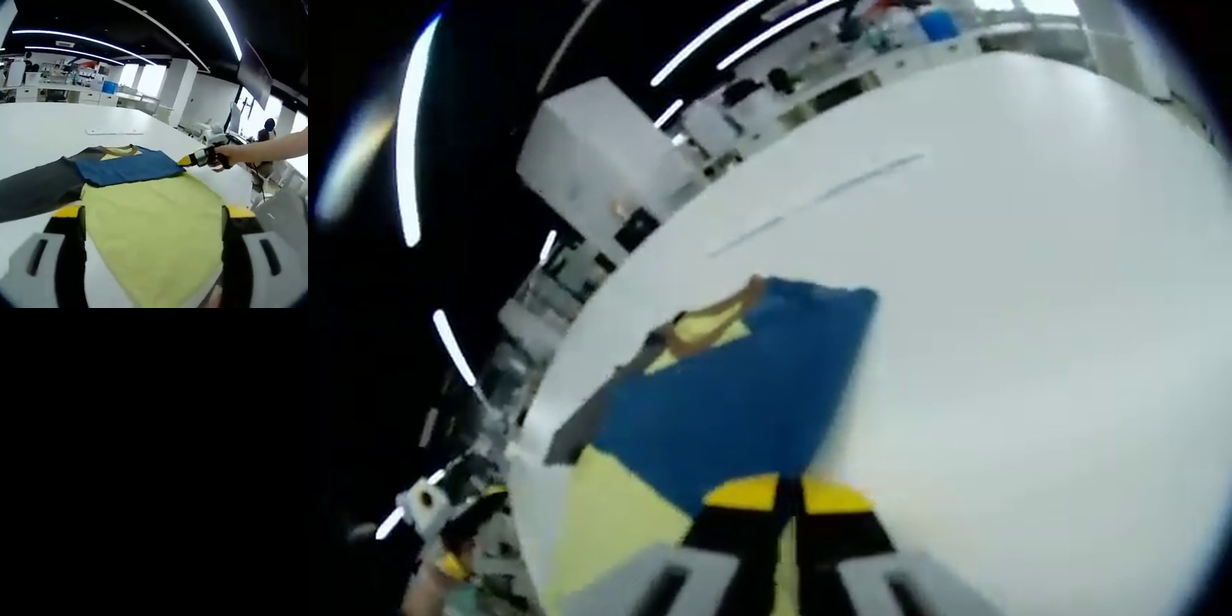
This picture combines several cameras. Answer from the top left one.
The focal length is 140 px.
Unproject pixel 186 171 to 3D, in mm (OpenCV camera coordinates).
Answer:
(114, 62, 463)

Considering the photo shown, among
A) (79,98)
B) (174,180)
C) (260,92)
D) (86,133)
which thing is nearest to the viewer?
(174,180)

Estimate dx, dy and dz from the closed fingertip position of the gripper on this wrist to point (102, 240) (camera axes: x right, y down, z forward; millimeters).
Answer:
(-75, 87, 41)

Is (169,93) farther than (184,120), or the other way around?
(184,120)

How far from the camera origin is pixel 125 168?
0.357 metres

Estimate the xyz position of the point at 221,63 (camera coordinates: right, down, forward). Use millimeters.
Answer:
(2230, -2943, 3312)

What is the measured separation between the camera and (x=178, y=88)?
4.192 meters

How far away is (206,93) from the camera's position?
4666 mm

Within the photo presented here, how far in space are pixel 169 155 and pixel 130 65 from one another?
7.025 m

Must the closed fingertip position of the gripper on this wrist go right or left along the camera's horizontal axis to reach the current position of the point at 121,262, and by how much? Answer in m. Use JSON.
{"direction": "left", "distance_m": 0.041}

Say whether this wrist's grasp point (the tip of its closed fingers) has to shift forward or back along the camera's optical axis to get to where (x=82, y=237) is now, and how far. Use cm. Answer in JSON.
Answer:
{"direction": "back", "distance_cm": 4.9}

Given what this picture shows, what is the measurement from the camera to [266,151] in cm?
31.6

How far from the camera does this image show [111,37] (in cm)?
332.8

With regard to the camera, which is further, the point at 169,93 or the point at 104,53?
the point at 104,53

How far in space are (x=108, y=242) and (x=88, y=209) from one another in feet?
0.228

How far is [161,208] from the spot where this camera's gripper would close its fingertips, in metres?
0.164

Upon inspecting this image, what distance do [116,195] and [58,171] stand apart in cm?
14.8

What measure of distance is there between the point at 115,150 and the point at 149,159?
11.5 cm

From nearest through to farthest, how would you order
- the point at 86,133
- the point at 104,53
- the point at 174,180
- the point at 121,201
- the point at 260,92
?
the point at 121,201 → the point at 174,180 → the point at 86,133 → the point at 260,92 → the point at 104,53

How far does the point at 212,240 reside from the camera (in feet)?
0.724

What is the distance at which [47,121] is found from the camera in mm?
450

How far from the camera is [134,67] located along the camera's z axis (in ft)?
18.878

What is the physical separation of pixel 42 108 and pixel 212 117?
201.36 inches

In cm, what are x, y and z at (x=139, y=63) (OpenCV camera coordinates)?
(-69.8, -444.4, 552.9)

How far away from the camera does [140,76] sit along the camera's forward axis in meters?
5.842

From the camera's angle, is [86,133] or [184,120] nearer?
[86,133]

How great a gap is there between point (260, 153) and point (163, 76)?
19.319 feet
